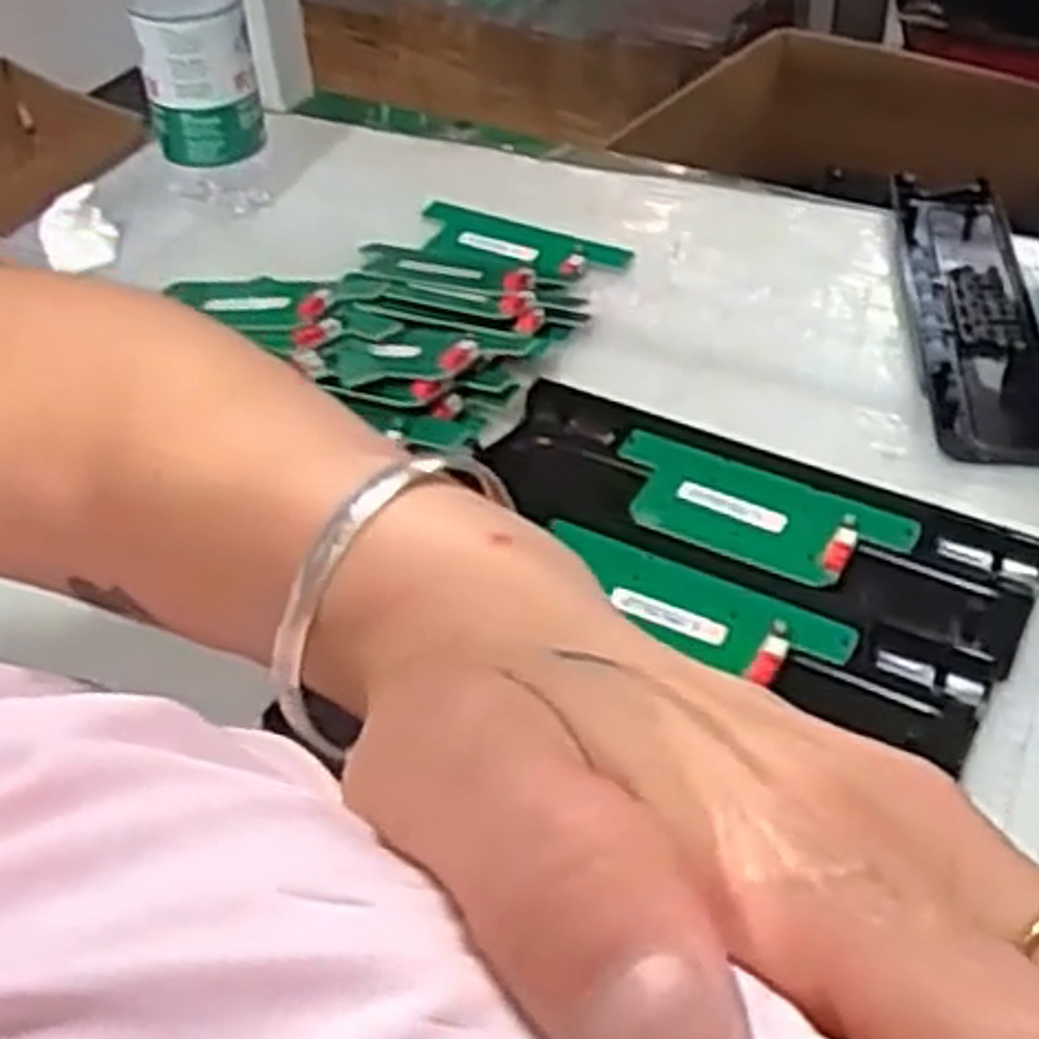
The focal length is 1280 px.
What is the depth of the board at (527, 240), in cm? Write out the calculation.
Edges: (425, 219), (633, 258)
Physical span ≈ 12.5 cm
Span in the image = √((633 − 425)² + (258 − 219)²) = 212 px
Depth = focal length × physical span / span in the image = 1280 × 12.5 / 212 = 75.5 cm
